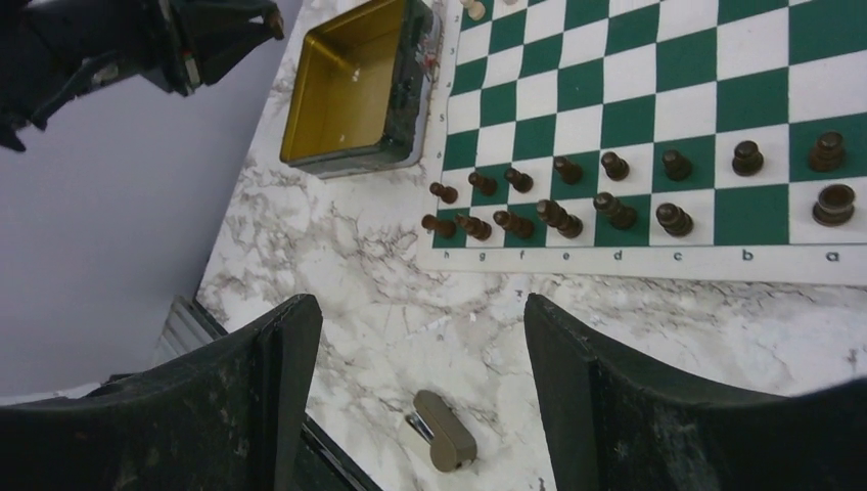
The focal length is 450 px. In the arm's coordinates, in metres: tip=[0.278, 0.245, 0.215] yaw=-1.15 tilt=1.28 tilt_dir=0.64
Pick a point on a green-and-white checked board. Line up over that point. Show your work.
Green-and-white checked board: at (579, 79)
Going straight down, the gripper lands at: (608, 350)
Error right in the image ≈ 0.010 m (as if seen from straight overhead; perspective puts the point's pixel left of the landing spot)
Error up in the image ≈ 0.208 m
Image right, in the arm's axes = (cos(yaw), sin(yaw)) = (cos(-1.15), sin(-1.15)) = (0.408, -0.913)
Image up, in the arm's axes = (-sin(yaw), cos(yaw)) = (0.913, 0.408)
Move = error right * image right + error up * image up = 0.010 * (0.408, -0.913) + 0.208 * (0.913, 0.408) = (0.194, 0.076) m
New position = tip + move = (0.278, 0.245) + (0.194, 0.076) = (0.472, 0.321) m
Distance to move = sqrt(0.194^2 + 0.076^2) = 0.208 m
Already lined up (within 0.02 m)? 0.208 >= 0.02, so no
